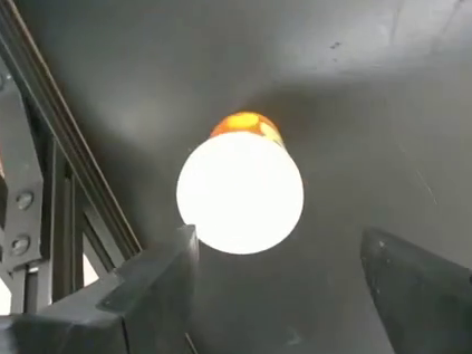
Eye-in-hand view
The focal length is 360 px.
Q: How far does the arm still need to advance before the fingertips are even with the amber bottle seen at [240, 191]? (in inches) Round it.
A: Still 1 in.
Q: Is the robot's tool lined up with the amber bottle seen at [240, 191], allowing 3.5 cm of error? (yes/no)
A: yes
